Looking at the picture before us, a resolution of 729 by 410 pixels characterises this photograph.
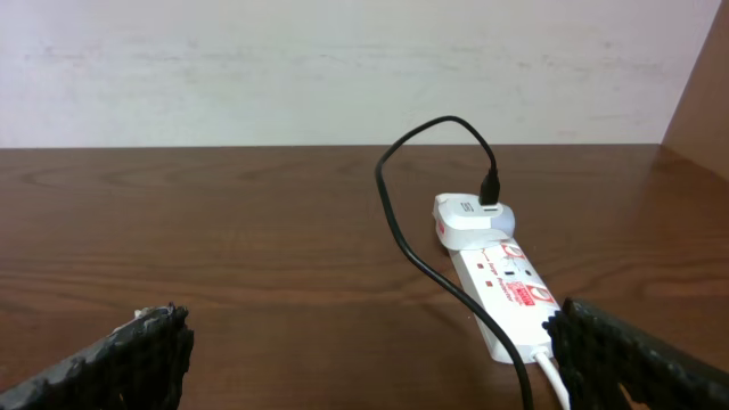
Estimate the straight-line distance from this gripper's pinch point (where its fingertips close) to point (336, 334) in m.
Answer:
0.21

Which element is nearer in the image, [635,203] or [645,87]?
[635,203]

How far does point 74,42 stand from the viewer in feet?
1.71

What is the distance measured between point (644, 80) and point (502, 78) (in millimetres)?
231

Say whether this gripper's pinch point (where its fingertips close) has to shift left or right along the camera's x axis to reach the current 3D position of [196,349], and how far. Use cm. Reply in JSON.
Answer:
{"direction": "left", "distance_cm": 12.5}

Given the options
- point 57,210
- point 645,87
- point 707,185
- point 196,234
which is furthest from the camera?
point 645,87

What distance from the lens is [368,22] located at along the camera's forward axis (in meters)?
0.53

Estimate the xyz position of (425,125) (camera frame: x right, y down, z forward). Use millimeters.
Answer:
(104, -125, 597)

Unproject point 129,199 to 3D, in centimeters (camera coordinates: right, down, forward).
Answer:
(-29.7, -0.4, 47.0)

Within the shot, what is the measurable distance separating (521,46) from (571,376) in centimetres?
57.7

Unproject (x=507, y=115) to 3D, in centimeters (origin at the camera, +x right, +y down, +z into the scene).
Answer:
(24.1, -14.4, 60.6)

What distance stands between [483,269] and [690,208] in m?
0.34

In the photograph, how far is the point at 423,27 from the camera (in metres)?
0.53

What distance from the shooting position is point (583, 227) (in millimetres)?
419

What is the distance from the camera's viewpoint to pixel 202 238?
401 millimetres

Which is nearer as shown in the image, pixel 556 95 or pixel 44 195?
pixel 44 195

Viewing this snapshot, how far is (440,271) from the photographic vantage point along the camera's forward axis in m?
0.35

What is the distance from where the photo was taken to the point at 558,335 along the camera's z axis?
0.09 meters

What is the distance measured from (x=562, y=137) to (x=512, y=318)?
470 mm

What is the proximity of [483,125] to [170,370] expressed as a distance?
60.7cm

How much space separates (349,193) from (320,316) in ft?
0.68

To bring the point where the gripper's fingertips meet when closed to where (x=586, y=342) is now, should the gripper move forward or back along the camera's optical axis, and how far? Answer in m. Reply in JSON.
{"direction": "back", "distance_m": 0.020}

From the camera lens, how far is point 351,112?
0.59m

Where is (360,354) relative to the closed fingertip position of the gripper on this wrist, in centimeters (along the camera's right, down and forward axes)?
(0.0, 7.9, 18.2)

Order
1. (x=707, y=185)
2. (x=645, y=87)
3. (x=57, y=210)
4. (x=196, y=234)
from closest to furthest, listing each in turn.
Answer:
(x=196, y=234)
(x=57, y=210)
(x=707, y=185)
(x=645, y=87)

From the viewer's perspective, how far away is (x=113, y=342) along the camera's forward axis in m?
0.07

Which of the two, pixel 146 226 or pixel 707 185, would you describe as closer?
pixel 146 226
